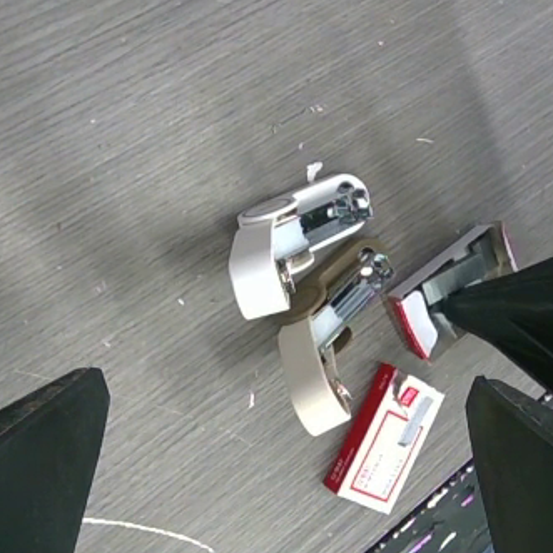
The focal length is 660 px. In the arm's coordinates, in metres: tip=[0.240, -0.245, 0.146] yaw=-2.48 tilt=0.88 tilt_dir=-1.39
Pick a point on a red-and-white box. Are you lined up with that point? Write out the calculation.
Red-and-white box: at (388, 431)
Where the gripper would land if lowered vertically: (127, 311)
Error right in the picture ≈ 0.123 m
Error up in the picture ≈ -0.064 m
Picture right, in the arm's axes = (cos(yaw), sin(yaw)) = (cos(-2.48), sin(-2.48)) = (-0.789, -0.614)
Picture up, in the arm's axes = (-sin(yaw), cos(yaw)) = (0.614, -0.789)
Move = error right × picture right + error up × picture up = 0.123 × (-0.789, -0.614) + (-0.064) × (0.614, -0.789) = (-0.136, -0.025) m
Target = tip + move = (0.240, -0.245) + (-0.136, -0.025) = (0.104, -0.270) m
Distance to move = √((-0.136)² + (-0.025)²) = 0.138 m
Lined up (within 0.02 m)? 0.138 ≥ 0.02, so no
